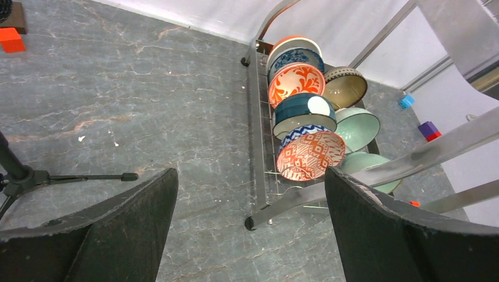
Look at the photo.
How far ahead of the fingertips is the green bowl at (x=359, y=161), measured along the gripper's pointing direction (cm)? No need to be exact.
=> 17 centimeters forward.
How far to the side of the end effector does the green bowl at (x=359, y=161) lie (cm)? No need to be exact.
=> That's 18 centimeters to the right.
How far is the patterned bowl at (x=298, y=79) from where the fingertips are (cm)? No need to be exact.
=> The fingertips are 39 centimeters from the patterned bowl at (x=298, y=79).
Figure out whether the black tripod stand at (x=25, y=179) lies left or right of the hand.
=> Confirmed: left.
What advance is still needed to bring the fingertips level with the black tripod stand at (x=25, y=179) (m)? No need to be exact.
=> Looks like 0.07 meters.
